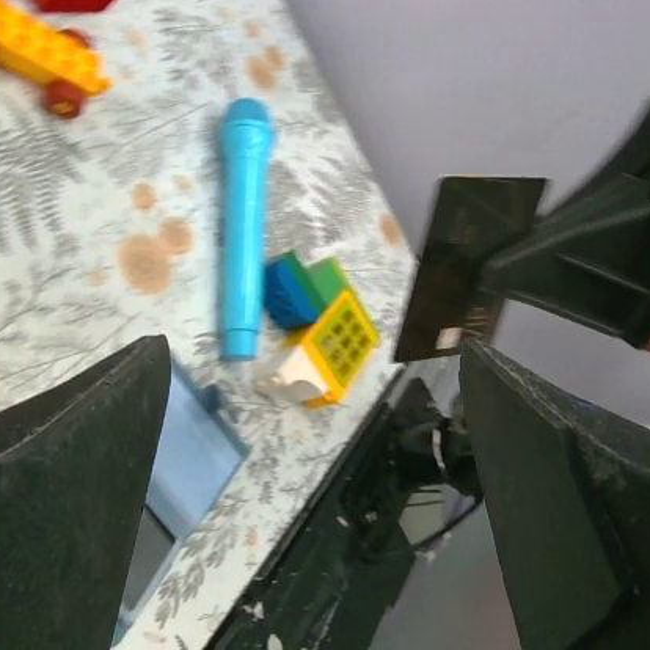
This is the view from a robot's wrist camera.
**Question:** How much lateral travel brings the tool tip in line with the black card @ 481,211?
(A) left: 6.3cm
(B) right: 6.3cm
**Answer:** B

**Question:** How much lateral travel brings the tool tip in line with the bright blue tube @ 247,127?
(A) left: 6.3cm
(B) right: 6.3cm
**Answer:** A

**Question:** How far must the jaws travel forward to reach the level of the bright blue tube @ 247,127?
(A) 19.8cm
(B) 6.0cm
(C) 36.0cm
(D) 10.9cm
**Answer:** C

**Question:** Estimate the distance between the camera and the black card @ 481,211.
(A) 40.9cm
(B) 23.7cm
(C) 70.3cm
**Answer:** B

